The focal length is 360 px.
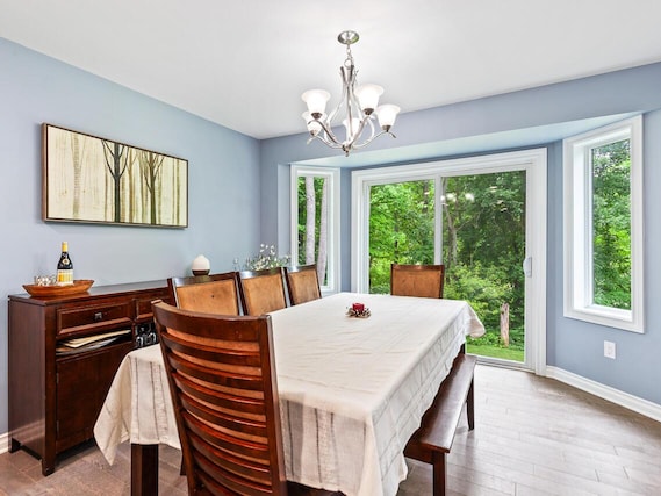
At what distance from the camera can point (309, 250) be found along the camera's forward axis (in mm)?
4403

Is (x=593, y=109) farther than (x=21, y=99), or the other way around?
(x=593, y=109)

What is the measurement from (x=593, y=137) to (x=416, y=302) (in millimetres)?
2081

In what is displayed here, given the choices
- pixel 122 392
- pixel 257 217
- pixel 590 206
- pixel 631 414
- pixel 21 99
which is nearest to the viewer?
pixel 122 392

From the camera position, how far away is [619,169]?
116 inches

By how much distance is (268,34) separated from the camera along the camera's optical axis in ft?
6.92

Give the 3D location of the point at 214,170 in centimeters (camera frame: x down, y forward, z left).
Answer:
(-81, 366, 120)

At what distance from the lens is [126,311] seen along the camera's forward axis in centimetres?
231

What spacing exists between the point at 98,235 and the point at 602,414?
12.9ft

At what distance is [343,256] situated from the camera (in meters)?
4.44

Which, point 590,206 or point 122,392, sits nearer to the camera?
point 122,392

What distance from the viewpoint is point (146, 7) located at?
1.87 meters

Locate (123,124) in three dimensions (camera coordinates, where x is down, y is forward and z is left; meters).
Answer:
(-0.97, 2.77, 1.63)

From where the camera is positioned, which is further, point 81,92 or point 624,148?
point 624,148

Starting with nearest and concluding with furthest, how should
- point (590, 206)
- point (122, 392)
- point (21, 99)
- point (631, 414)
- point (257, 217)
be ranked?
point (122, 392)
point (21, 99)
point (631, 414)
point (590, 206)
point (257, 217)

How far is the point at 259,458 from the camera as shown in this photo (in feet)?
3.25

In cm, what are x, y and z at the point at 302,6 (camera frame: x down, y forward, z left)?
(-126, 186, 15)

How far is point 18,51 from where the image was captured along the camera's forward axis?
2.17 meters

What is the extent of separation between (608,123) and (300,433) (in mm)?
3292

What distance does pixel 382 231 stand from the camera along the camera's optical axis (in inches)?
171

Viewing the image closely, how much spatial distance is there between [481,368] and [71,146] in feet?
13.1

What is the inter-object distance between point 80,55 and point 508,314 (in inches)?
166

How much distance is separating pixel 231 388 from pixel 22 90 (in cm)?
247
